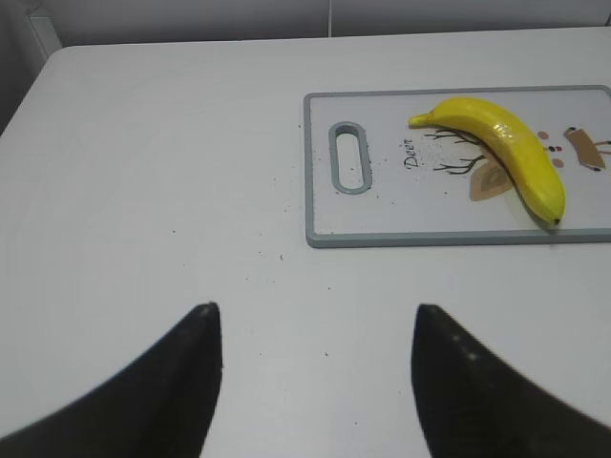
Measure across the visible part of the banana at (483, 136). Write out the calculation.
Actual size ≈ 15.9 cm
Opposite edges: (438, 104), (563, 192)
Size in pixels = √((563 - 438)² + (192 - 104)²) = 153 px
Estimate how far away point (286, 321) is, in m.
0.374
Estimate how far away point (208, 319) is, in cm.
10.7
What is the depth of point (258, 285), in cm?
39.6
